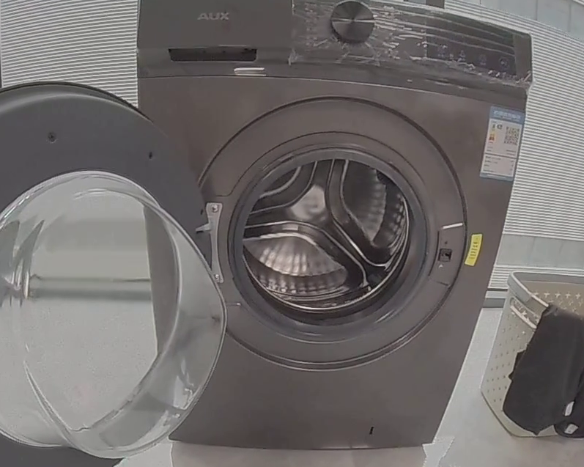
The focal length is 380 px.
Which one is farther, camera-wise: point column 272, row 370 or the machine @ column 332, row 226?
the machine @ column 332, row 226
Which one is farther, camera-wise: point column 15, row 221 or point column 542, row 183?
point column 542, row 183
Which one is farther, camera-wise: point column 97, row 116 or point column 505, row 259?
point column 505, row 259
Which one is farther, camera-wise: point column 462, row 141 or point column 171, row 151?
point column 462, row 141
